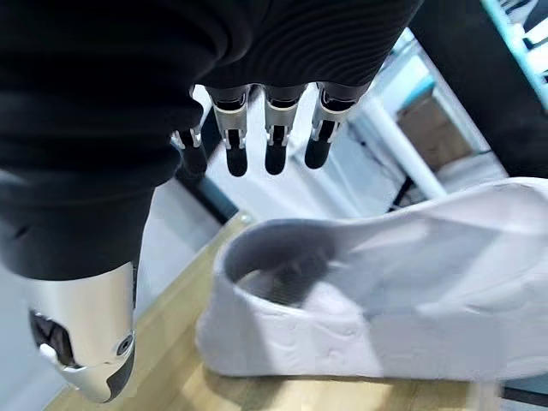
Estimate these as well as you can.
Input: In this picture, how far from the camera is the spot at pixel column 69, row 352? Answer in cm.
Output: 7.1 cm
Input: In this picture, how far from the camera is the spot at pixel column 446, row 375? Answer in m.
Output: 0.140 m
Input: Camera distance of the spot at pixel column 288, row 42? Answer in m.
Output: 0.068 m
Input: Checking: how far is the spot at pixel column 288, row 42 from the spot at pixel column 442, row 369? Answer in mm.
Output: 166 mm
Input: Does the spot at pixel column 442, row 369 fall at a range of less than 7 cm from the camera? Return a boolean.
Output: false
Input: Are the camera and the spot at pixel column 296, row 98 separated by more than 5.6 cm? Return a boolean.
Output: true
